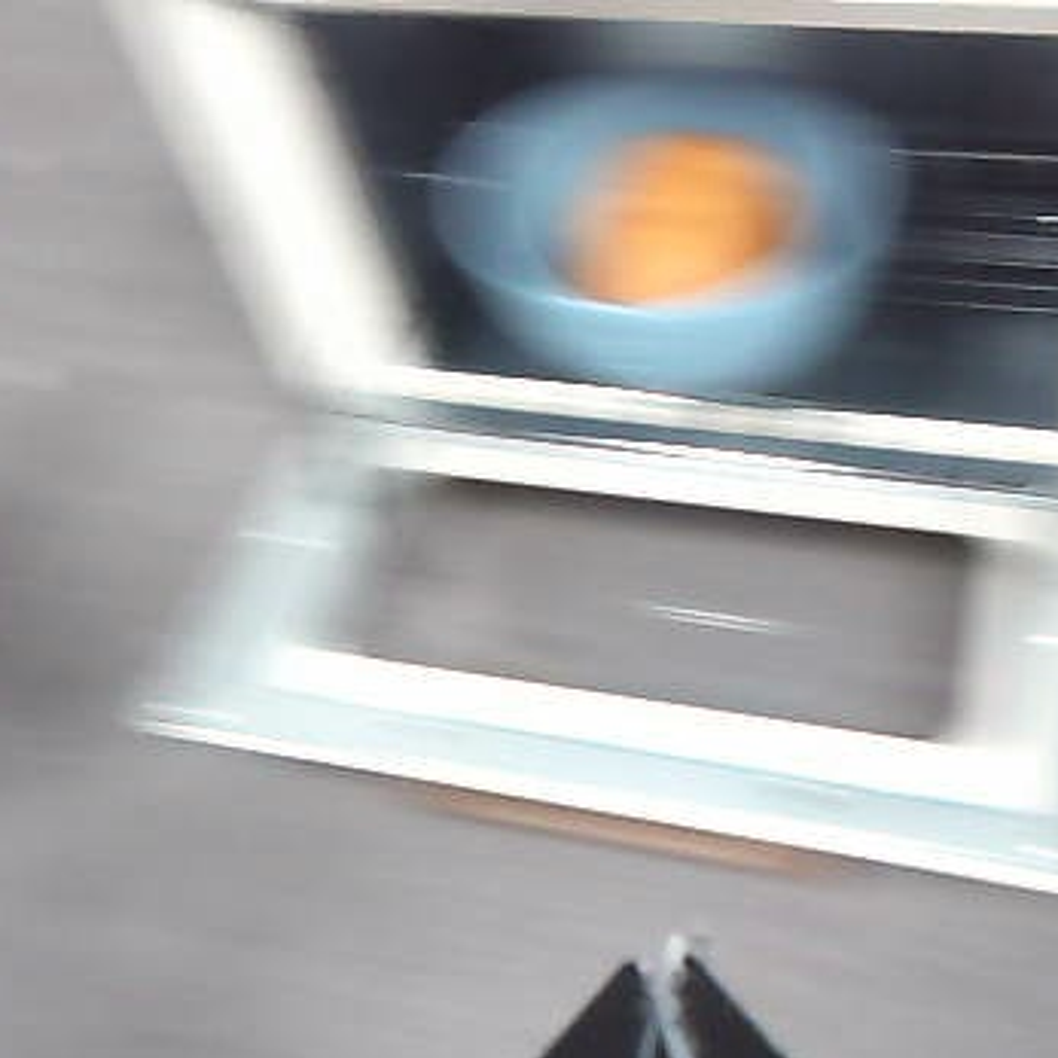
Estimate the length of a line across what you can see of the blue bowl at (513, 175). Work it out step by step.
True size ≈ 9.9 cm
Edge pixels: (669, 80), (669, 388)
Size in pixels = 388 - 80 = 308 px
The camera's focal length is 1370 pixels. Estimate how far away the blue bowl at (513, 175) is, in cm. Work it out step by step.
Distance from the camera = focal length × true size / size in pixels = 1370 × 9.9 / 308 = 44.0 cm
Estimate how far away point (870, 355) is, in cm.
45.3
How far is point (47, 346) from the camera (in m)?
0.618
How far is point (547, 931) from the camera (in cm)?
42.9
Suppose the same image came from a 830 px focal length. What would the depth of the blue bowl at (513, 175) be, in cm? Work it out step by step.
Distance from the camera = focal length × true size / size in pixels = 830 × 9.9 / 308 = 26.7 cm
